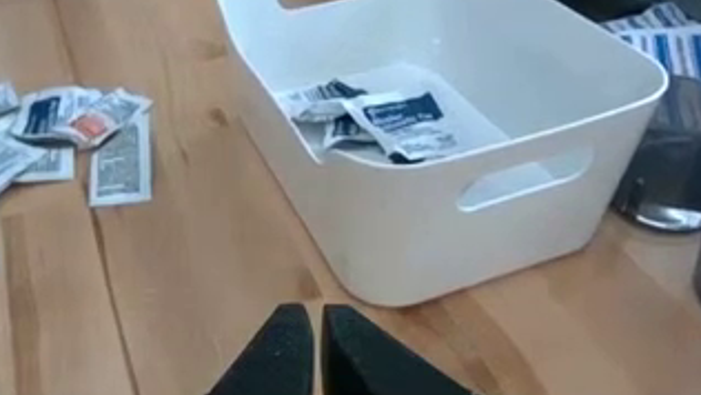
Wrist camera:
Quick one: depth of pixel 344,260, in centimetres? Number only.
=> 30.0
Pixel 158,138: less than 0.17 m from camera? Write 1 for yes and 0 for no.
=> 0
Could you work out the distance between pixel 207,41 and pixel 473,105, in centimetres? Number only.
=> 18.9
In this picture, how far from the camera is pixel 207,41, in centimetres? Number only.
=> 49.1
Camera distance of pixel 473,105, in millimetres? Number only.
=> 417
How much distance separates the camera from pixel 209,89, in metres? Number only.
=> 0.442
